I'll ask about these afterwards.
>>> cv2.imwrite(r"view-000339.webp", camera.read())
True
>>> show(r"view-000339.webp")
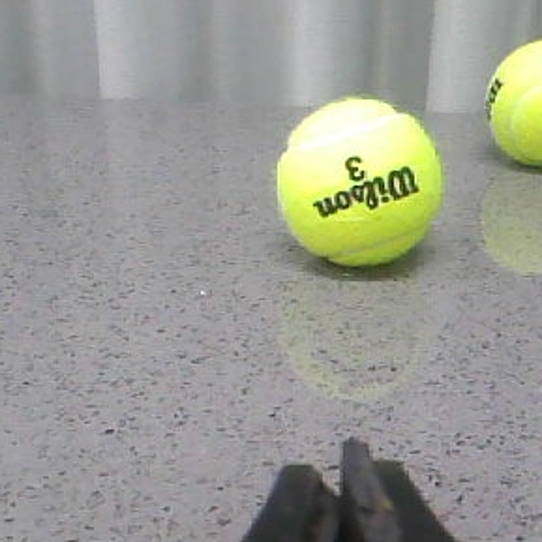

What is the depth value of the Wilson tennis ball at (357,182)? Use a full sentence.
From where the picture was taken, the Wilson tennis ball at (357,182) is about 346 millimeters away.
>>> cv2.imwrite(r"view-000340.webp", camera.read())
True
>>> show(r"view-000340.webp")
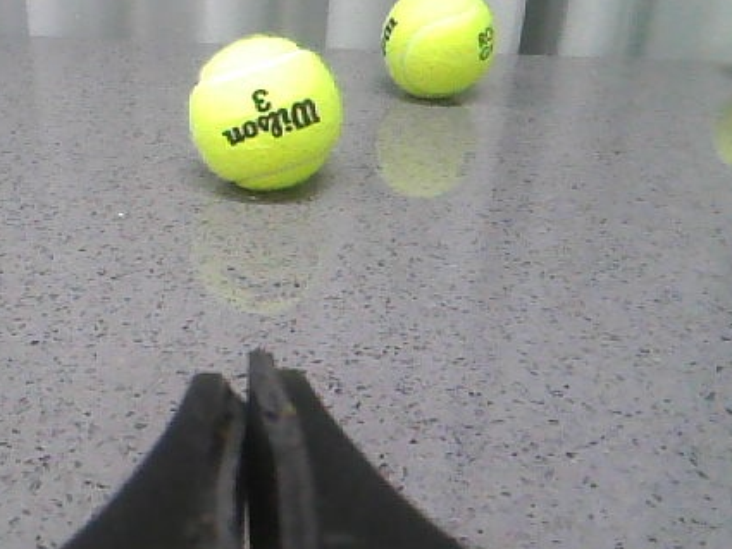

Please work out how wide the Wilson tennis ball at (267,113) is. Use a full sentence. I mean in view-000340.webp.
From the image, the width of the Wilson tennis ball at (267,113) is estimated at 65 millimeters.
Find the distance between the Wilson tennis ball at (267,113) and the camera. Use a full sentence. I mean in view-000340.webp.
Looking through the camera, the Wilson tennis ball at (267,113) is about 346 millimeters away.
